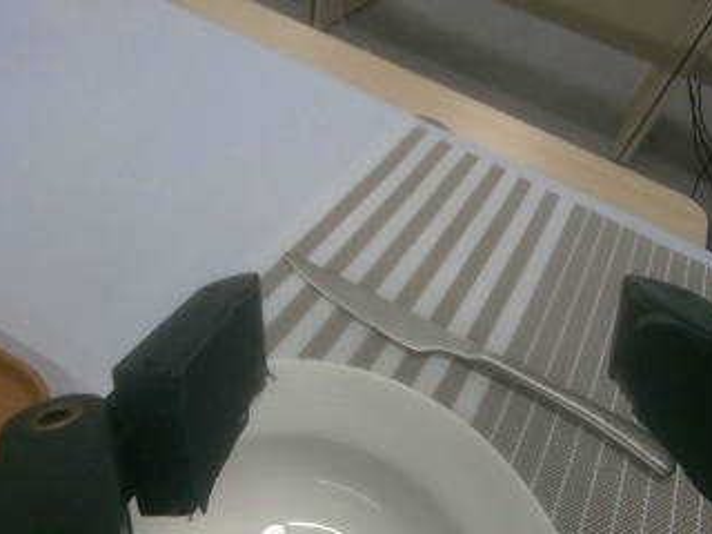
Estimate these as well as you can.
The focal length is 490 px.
What distance separates the knife near (446, 339) from the camera? [cm] Roughly is fine. Just the number.
Answer: 27
Tell me which of the point at (185, 152) and the plate near (368, 468) is more distant from the lens.
Answer: point at (185, 152)
Depth reading at the point at (348, 58)? [cm] Roughly is fine. Just the number.
Answer: 46
I need to know: is the point at (644, 101) nearer the camera than the point at (481, 236) is? (Y/N)
Answer: N
What's the depth to the point at (490, 152)? [cm] Roughly is fine. Just the number.
Answer: 38
